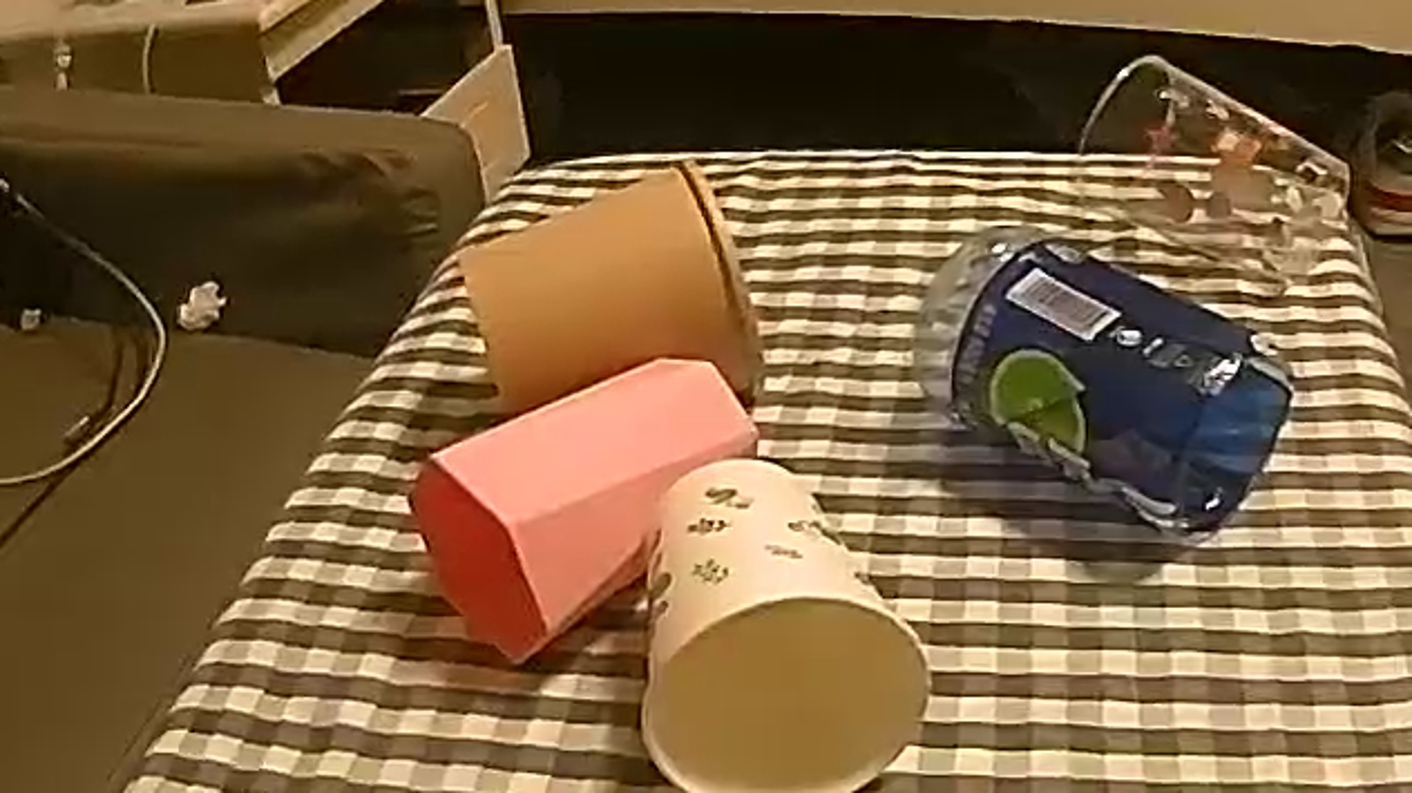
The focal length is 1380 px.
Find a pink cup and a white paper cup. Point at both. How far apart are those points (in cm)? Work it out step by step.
Pink cup: at (532, 517), depth ≈ 36.8 cm
White paper cup: at (794, 689), depth ≈ 33.8 cm
Gap in the image plane ≈ 8.5 cm
Depth gap = 36.8 - 33.8 = 3.0 cm
Total distance = sqrt(gap in the image plane^2 + depth gap^2) = sqrt(8.5^2 + 3.0^2) = 9.0 cm
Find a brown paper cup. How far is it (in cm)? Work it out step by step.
Position in the image: (619, 284)
Opposite edges: (487, 352), (738, 273)
Size in the image = sqrt((738 - 487)^2 + (352 - 273)^2) = 263 px
Actual size ≈ 8.6 cm
Depth = focal length * actual size / size in the image = 1380 * 8.6 / 263 = 45.1 cm
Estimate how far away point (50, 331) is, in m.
0.942
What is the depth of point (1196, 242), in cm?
57.8
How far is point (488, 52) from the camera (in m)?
1.516
